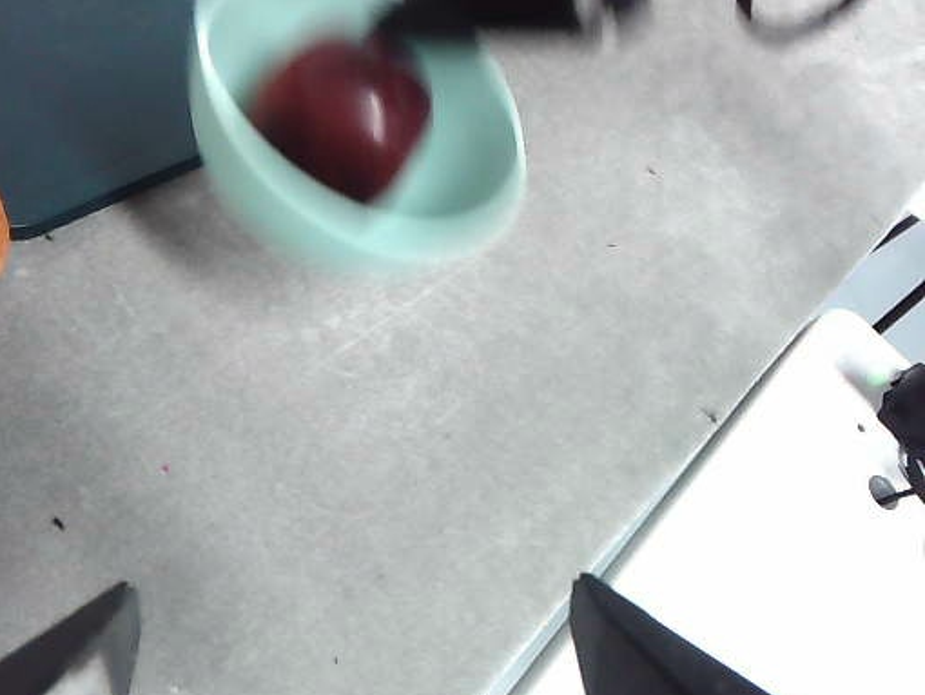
what in-plane offset gets the end effector aligned with the red apple in the wrist cam view
Use centimeters. A rough figure will do. Just the number. Use signs: + is right and down. -> (-1, -7)
what in-plane offset gets the end effector aligned with the bowl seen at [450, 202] in the wrist cam view
Use centimeters. A rough figure will do. Just the number. Positive means right and down. -> (4, -3)
The bowl: how far in front of the fingers, along the direction the hand points in centimeters? A rough figure will do. Just the number. -> 24
If the gripper moves 10cm in the direction it points, is it still short of the red apple, or not? -> yes
